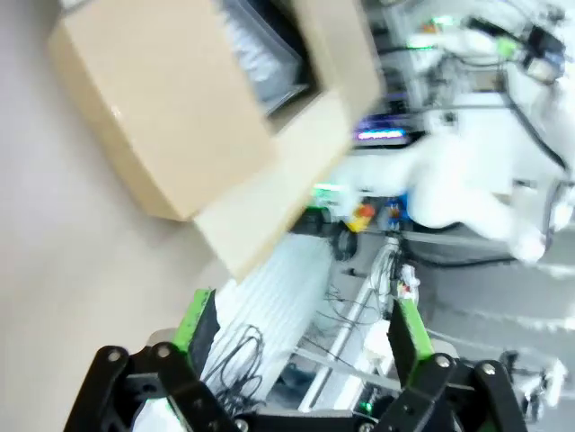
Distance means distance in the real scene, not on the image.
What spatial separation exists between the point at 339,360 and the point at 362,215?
18.01 inches

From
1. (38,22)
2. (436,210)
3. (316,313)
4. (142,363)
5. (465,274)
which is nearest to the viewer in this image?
(142,363)

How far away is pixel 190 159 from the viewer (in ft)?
1.076

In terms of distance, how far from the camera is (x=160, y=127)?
29.5cm

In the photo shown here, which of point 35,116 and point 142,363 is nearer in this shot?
point 142,363

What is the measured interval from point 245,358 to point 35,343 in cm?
55.8

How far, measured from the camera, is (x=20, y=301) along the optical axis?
0.894 ft

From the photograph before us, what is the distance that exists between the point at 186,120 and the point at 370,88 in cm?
67.3

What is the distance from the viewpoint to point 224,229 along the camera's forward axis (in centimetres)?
37.3

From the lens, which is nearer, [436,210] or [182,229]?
[182,229]

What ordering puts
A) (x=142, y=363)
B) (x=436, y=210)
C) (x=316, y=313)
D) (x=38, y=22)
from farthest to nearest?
(x=316, y=313)
(x=436, y=210)
(x=38, y=22)
(x=142, y=363)

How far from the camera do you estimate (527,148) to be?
2.342 m

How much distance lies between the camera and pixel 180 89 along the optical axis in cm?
30.3

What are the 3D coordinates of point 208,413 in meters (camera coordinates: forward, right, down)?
(0.069, -0.020, 0.048)

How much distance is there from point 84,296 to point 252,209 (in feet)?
0.789

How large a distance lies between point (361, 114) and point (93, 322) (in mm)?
756

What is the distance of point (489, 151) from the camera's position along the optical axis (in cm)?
166.3

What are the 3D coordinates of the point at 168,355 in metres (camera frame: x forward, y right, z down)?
(0.093, -0.038, 0.043)

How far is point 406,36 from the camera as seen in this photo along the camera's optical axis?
4.577 feet

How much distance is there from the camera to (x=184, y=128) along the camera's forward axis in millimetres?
316

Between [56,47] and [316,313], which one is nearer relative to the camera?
[56,47]

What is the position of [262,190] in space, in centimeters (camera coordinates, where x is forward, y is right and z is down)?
(41.5, -3.2, -3.8)

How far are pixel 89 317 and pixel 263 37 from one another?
0.441 m
